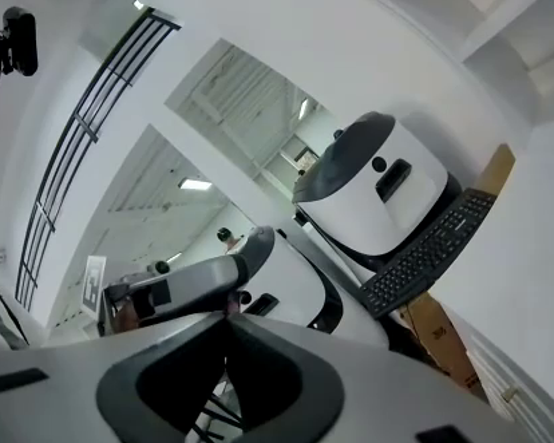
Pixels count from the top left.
The distance from the camera to the point at (344,299) is 85 centimeters.
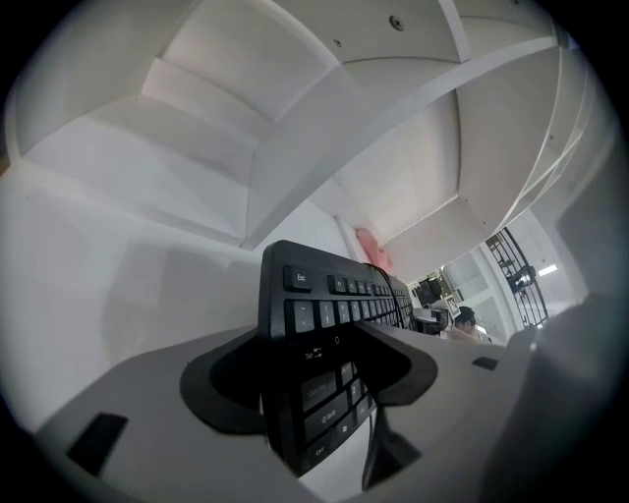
The distance from the camera to the point at (379,260) is 48 centimeters.
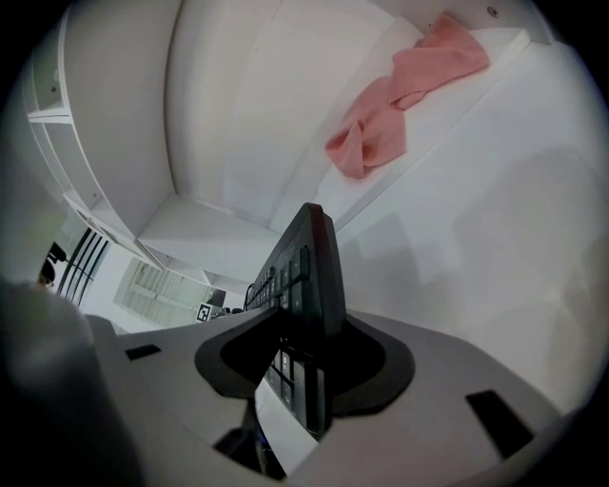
The distance from the camera to the point at (234,238) is 47 centimeters.
